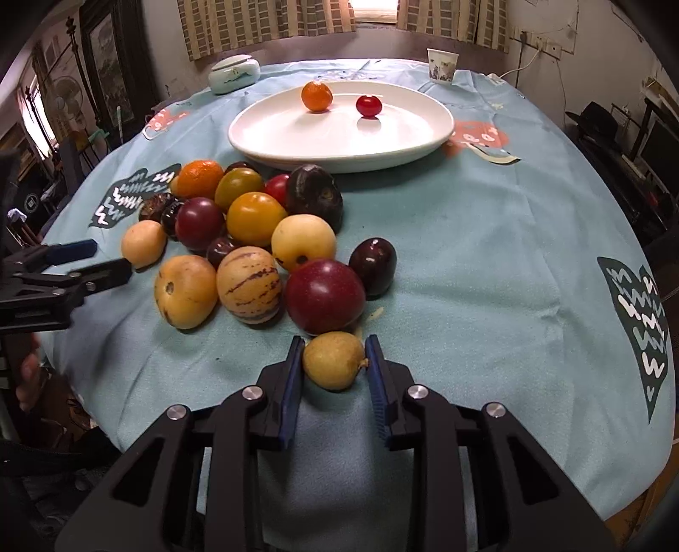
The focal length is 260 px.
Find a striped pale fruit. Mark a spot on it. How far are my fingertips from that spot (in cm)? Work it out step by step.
Where the fingertips would meet: at (338, 349), depth ≈ 12.9 cm
Striped pale fruit: at (248, 282), depth ≈ 12.2 cm
Forward = object depth - fingertip depth = 12.2 - 12.9 = -0.7 cm
Right of the fingertips ≈ -4.4 cm
Down from the fingertips ≈ -3.4 cm
Distance = sqrt(forward^2 + right^2 + down^2) = sqrt((-0.7)^2 + (-4.4)^2 + (-3.4)^2) = 5.6 cm
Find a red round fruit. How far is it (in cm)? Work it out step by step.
Position in the image: (324, 292)
Edge pixels: (286, 304), (363, 286)
Apparent size = sqrt((363 - 286)^2 + (304 - 286)^2) = 79 px
Physical size ≈ 3.8 cm
Depth = focal length * physical size / apparent size = 260 * 3.8 / 79 = 12.5 cm
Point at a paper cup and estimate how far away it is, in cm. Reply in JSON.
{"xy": [441, 73], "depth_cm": 40.4}
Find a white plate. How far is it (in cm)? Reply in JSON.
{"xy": [276, 131], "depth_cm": 28.0}
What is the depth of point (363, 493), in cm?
8.6
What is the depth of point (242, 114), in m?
0.27
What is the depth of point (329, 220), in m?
0.17
